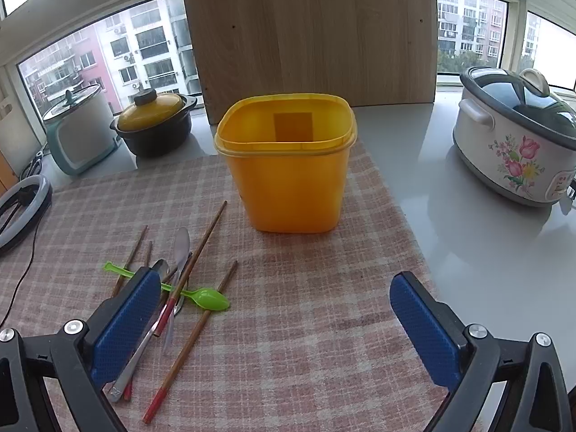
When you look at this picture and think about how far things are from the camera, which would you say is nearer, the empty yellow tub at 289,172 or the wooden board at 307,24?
empty yellow tub
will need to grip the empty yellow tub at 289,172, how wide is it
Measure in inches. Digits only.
5.0
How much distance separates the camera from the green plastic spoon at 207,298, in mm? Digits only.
274
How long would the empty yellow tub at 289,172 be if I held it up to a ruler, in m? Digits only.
0.179
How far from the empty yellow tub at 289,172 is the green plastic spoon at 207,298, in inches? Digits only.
6.3
